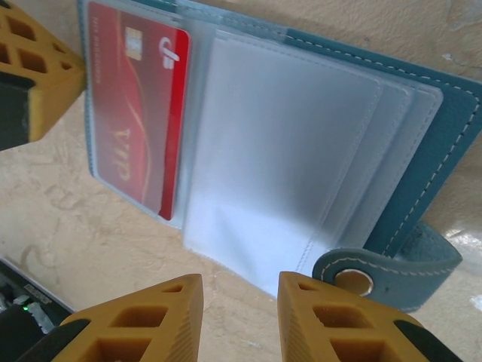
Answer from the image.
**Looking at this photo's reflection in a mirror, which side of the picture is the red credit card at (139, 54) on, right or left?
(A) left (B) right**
(B)

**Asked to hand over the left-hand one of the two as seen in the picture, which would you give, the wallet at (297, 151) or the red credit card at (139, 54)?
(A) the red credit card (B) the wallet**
(A)

